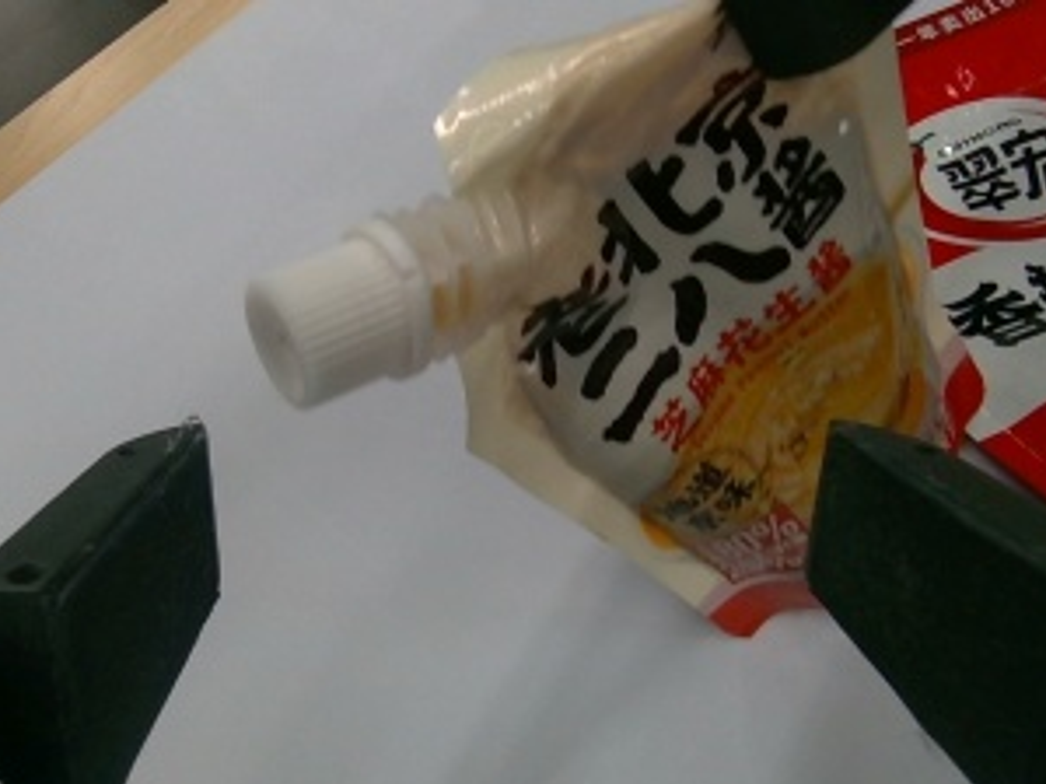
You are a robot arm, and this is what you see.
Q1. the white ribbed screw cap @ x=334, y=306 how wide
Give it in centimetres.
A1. Approximately 2.2 cm

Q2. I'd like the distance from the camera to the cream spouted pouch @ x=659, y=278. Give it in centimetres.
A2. Approximately 12.4 cm

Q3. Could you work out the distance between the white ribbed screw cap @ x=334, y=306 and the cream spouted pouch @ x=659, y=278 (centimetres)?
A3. Approximately 6.2 cm

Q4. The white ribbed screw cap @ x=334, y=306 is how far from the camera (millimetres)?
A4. Approximately 87 mm

